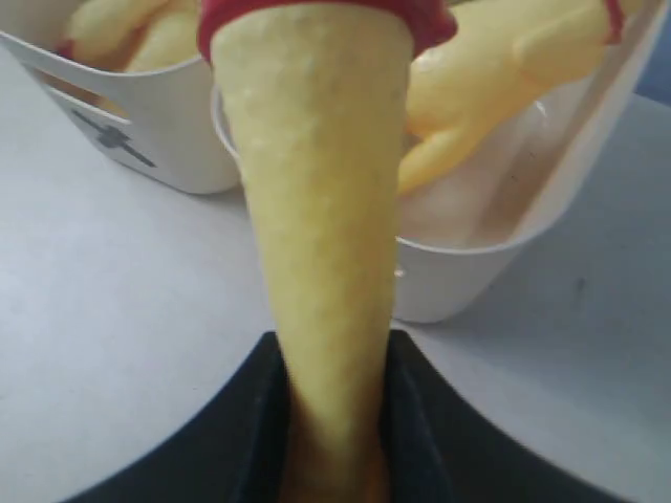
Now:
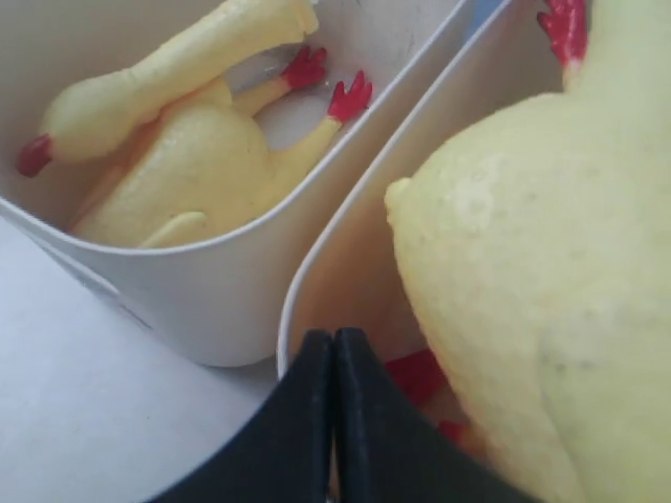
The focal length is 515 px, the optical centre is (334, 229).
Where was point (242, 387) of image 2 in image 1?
[222, 209]
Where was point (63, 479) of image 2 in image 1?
[109, 273]
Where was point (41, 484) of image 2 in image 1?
[95, 277]
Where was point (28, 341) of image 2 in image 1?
[70, 196]
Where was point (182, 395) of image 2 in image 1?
[182, 218]
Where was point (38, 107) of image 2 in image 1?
[53, 23]
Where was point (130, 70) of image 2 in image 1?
out of view
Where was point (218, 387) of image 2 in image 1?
[205, 211]
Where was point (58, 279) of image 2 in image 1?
[83, 155]
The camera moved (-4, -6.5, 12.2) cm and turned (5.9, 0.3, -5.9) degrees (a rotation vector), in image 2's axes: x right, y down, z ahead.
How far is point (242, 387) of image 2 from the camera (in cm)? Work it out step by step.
Same point in image 1: (222, 209)
Lens distortion: small
Without the rotation = (222, 209) rotated by (-5.9, -0.3, 5.9) degrees = (219, 250)
Disparity in y = 250 - 387 = -137 px
Pixels from centre = 250 - 229 = 21 px
Depth = (focal length * move down - pixels from centre * move ahead) / disparity = (515 * (-6.5) - 21 * 12.2) / (-137) = (-3347.5 - 256.2) / (-137) = -3603.7 / (-137) = 26.3 cm
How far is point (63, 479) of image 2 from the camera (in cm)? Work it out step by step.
Same point in image 1: (109, 273)
Lens distortion: small
Without the rotation = (109, 273) rotated by (-5.9, -0.3, 5.9) degrees = (97, 303)
Disparity in y = 303 - 479 = -176 px
Pixels from centre = 303 - 229 = 74 px
Depth = (focal length * move down - pixels from centre * move ahead) / disparity = (515 * (-6.5) - 74 * 12.2) / (-176) = (-3347.5 - 902.8) / (-176) = -4250.3 / (-176) = 24.1 cm
